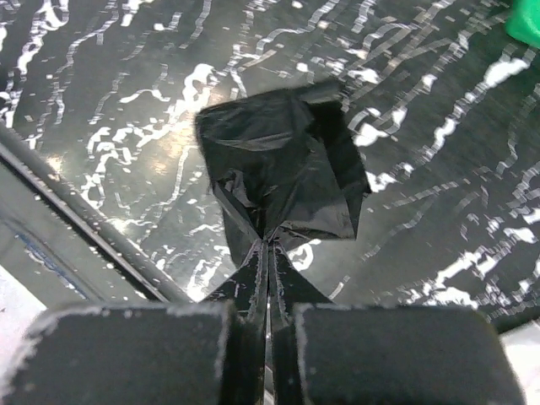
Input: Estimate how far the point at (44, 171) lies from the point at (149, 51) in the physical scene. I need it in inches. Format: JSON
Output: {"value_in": 7.4}
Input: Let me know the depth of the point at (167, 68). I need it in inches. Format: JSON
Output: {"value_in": 12.0}
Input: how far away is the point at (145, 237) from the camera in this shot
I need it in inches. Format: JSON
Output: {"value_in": 14.2}
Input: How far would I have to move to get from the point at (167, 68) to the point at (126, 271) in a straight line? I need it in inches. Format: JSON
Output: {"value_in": 9.1}
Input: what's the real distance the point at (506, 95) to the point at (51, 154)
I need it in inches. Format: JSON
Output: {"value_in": 17.3}
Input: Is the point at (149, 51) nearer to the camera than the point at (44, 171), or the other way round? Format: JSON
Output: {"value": "point at (149, 51)"}
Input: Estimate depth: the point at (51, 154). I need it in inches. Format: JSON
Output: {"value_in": 14.1}
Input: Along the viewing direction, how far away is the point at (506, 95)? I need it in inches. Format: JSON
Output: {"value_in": 10.1}
